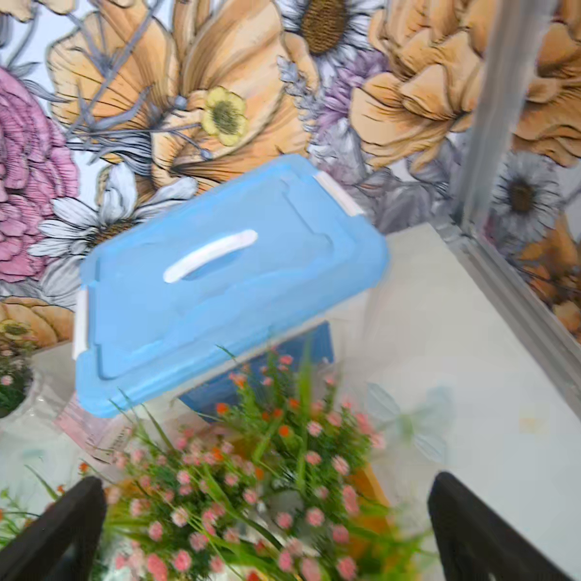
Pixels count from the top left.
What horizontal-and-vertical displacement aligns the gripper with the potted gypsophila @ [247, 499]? Left: 1.3 cm; down: 14.4 cm
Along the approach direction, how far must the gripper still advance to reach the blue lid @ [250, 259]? 25.6 cm
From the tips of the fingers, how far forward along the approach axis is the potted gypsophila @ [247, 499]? 9.5 cm
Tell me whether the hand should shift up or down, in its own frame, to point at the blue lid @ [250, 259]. Down
